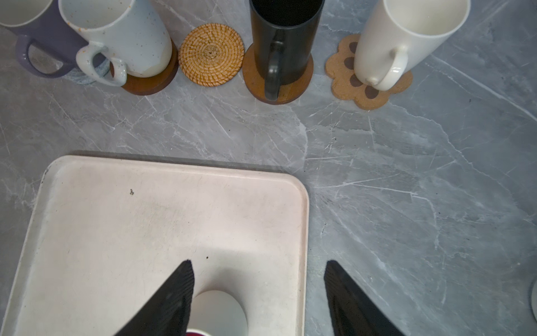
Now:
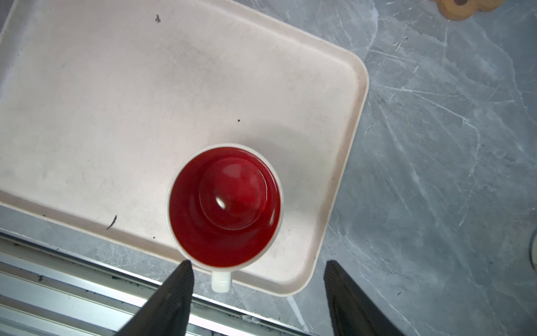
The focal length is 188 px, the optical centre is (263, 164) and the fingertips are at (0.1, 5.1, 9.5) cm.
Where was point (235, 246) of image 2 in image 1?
out of view
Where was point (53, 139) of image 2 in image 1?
[66, 316]
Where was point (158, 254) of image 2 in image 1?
out of view
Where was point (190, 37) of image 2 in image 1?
[157, 198]
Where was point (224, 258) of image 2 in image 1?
out of view
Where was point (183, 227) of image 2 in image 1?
out of view
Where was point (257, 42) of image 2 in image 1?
[210, 185]
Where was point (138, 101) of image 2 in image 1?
[125, 264]
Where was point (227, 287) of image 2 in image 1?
out of view
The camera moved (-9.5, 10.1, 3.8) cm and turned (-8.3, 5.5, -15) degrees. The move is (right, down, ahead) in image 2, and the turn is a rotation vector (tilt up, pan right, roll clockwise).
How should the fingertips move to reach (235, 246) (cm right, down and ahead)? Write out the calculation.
Same point in image 1: out of view, so can't triangulate
Estimated depth ≈ 16.9 cm
Right of the camera ≈ -2.4 cm
Down from the camera ≈ 6.9 cm
From the fingertips = (right, down, depth) - fingertips = (-2.4, 6.9, 16.9) - (0.1, 5.1, 9.5) = (-2.5, 1.8, 7.4) cm
Would the fingertips close on that exact spot? no
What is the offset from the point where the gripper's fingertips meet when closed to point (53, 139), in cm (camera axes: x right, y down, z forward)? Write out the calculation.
Same point in image 1: (66, 316)
Lens distortion: small, but non-square pixels can throw off triangulation
Estimated depth ≈ 20.2 cm
Right of the camera ≈ -22.5 cm
Down from the camera ≈ -2.5 cm
From the fingertips = (right, down, depth) - fingertips = (-22.5, -2.5, 20.2) - (0.1, 5.1, 9.5) = (-22.6, -7.6, 10.7) cm
Would the fingertips close on that exact spot? no
